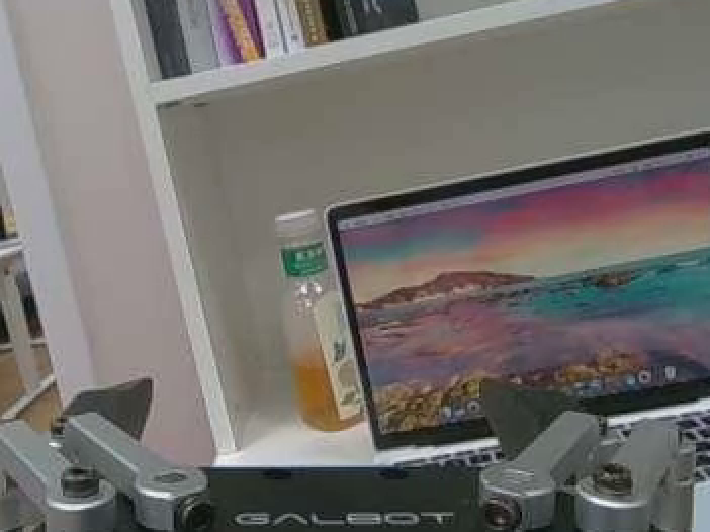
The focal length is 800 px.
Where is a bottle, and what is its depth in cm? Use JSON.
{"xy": [326, 385], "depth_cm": 71.2}
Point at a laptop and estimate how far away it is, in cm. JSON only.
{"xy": [583, 276], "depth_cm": 59.7}
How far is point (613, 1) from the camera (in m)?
0.649
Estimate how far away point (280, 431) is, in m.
0.742
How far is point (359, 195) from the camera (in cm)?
91.2
